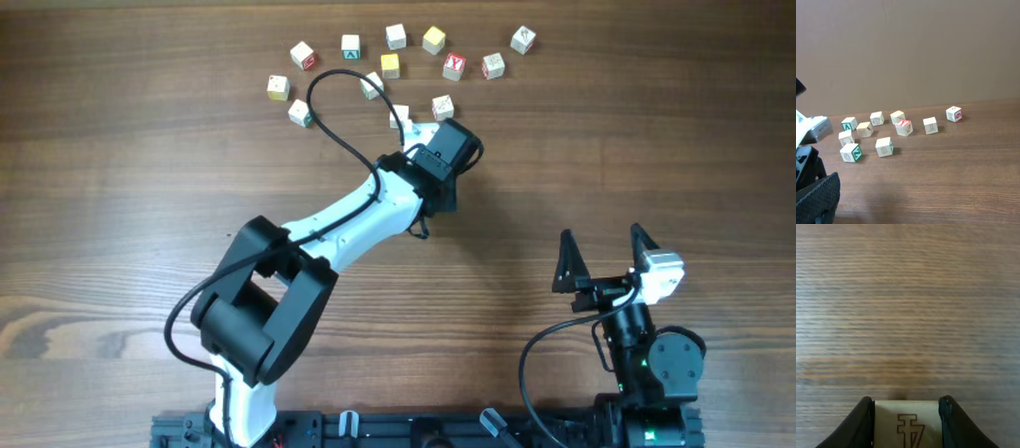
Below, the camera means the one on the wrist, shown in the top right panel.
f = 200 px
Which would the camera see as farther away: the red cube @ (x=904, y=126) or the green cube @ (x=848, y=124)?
the green cube
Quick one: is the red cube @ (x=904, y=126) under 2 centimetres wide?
no
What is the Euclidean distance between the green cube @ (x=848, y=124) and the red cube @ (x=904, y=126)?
18.9 centimetres
